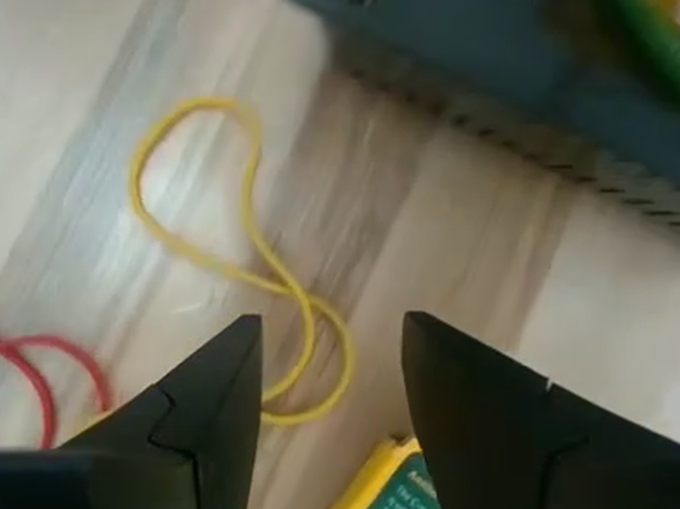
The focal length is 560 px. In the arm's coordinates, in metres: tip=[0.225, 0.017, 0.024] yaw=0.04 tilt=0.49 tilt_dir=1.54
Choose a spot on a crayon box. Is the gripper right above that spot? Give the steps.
Crayon box: pixel (397, 502)
Spot straight below the gripper: (322, 332)
Offset right in the image: about 0.017 m
Offset up in the image: about -0.040 m
Image right, in the arm's axes = (cos(yaw), sin(yaw)) = (cos(0.04), sin(0.04)) = (0.999, 0.040)
Image up, in the arm's axes = (-sin(yaw), cos(yaw)) = (-0.040, 0.999)
Move = offset right * image right + offset up * image up = 0.017 * (0.999, 0.040) + (-0.040) * (-0.040, 0.999) = (0.019, -0.039) m
Target = tip + move = (0.225, 0.017) + (0.019, -0.039) = (0.244, -0.022) m
Length of the move = sqrt(0.019^2 + (-0.039)^2) = 0.043 m
Lined up (within 0.02 m)? 0.043 >= 0.02, so no
